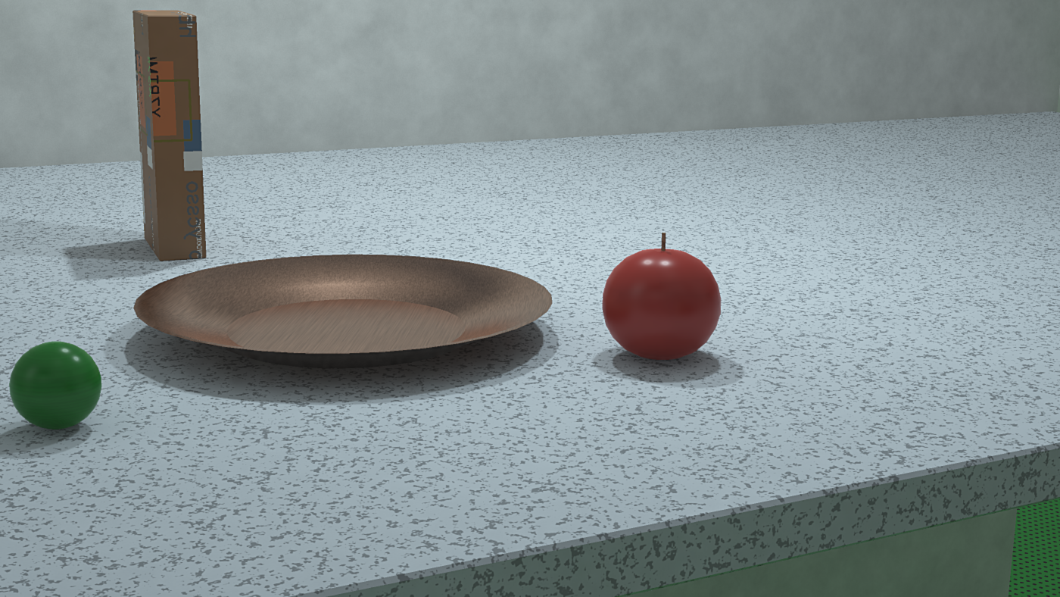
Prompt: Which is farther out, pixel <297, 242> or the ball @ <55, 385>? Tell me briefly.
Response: Between pixel <297, 242> and the ball @ <55, 385>, the more distant from the lens is pixel <297, 242>.

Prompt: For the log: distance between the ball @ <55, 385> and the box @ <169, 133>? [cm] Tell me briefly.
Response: The estimated distance from the box @ <169, 133> to the ball @ <55, 385> is 41.2 cm.

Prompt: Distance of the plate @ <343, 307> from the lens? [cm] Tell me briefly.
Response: Seen from the camera, the plate @ <343, 307> lies at a depth of 92.2 cm.

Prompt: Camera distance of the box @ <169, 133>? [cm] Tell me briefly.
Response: The box @ <169, 133> lies at roughly 105.0 cm from the camera.

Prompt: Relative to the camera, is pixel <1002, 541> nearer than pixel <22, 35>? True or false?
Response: false

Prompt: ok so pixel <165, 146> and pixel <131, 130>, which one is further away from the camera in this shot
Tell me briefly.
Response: Of pixel <165, 146> and pixel <131, 130>, the one sitting further away is pixel <131, 130>.

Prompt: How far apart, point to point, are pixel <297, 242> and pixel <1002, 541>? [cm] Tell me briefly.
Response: In the real scene, pixel <297, 242> and pixel <1002, 541> are separated by 162.1 cm, point to point.

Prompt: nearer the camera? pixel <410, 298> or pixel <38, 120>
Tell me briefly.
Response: Of pixel <410, 298> and pixel <38, 120>, nearest the camera position is pixel <410, 298>.

